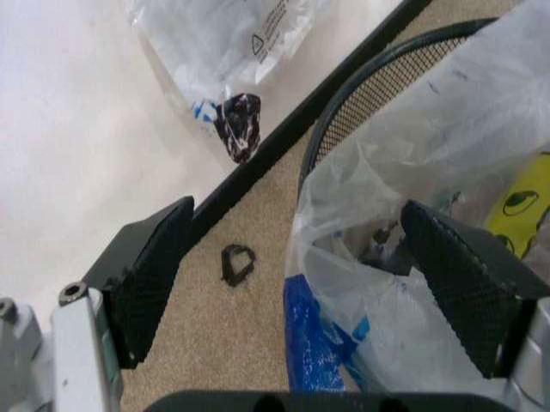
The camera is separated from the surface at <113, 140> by 14.7 inches.
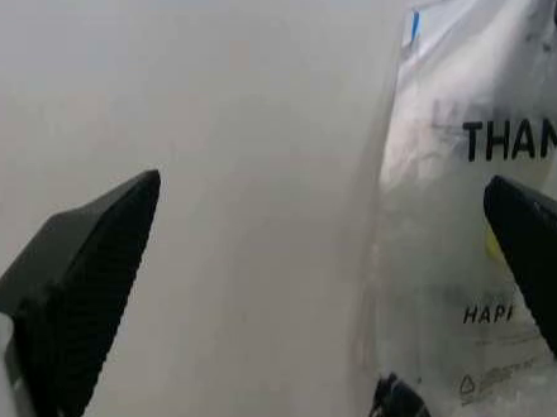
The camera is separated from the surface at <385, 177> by 16.6 inches.
